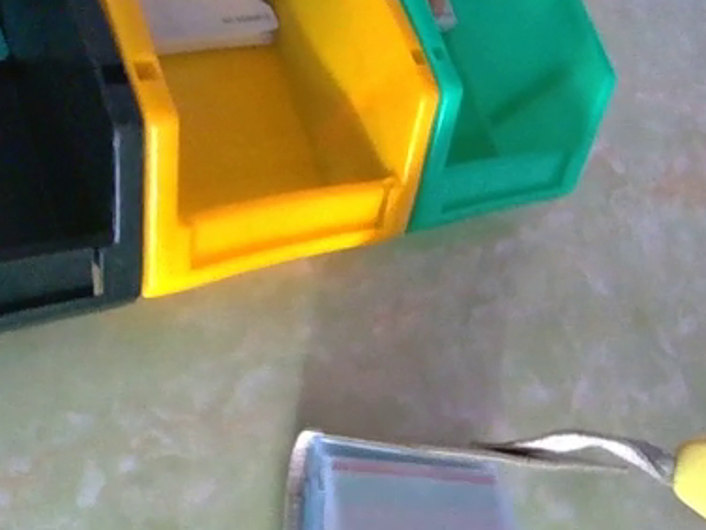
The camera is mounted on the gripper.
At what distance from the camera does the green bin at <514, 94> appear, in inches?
15.8 inches
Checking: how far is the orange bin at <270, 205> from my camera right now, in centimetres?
27.2 centimetres
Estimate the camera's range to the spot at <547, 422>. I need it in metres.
0.372 metres
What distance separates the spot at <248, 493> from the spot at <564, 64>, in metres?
0.257 metres
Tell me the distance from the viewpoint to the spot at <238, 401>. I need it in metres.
0.290 metres
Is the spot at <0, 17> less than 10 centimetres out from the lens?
no
